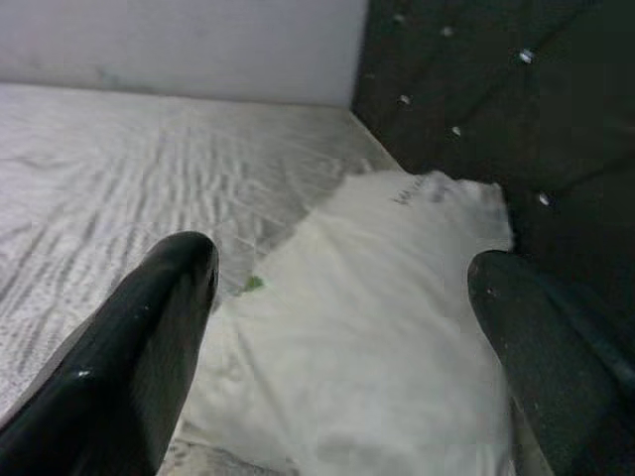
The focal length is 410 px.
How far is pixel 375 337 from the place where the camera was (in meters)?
0.38

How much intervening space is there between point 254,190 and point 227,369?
55.9 centimetres

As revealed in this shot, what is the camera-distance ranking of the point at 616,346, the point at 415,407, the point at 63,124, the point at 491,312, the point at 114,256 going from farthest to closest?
the point at 63,124, the point at 114,256, the point at 415,407, the point at 491,312, the point at 616,346

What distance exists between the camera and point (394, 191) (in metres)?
0.62

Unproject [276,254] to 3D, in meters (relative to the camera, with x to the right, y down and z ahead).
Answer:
(-0.058, 0.021, 0.531)

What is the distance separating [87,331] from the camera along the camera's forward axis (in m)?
0.06

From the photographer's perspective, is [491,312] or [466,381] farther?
[466,381]

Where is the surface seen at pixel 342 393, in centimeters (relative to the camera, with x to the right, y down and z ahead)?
(1.9, 13.4, 35.0)

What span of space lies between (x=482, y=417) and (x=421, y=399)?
5.2 cm

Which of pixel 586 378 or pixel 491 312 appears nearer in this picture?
pixel 586 378

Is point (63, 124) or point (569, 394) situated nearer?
point (569, 394)

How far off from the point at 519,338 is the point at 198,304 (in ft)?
0.23

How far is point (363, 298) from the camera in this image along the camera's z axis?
41.4cm

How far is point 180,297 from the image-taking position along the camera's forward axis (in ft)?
0.25

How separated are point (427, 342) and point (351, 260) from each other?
128mm

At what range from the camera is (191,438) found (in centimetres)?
42.2

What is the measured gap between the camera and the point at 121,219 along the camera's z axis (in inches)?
28.91

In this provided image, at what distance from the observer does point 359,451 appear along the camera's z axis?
326 millimetres

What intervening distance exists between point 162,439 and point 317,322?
326mm

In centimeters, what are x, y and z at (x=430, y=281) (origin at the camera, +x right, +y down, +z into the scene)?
(12.0, 4.7, 44.3)

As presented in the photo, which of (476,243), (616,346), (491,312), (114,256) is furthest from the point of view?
(114,256)

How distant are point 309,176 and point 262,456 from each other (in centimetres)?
70.8

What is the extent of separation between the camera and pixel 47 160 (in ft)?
2.87
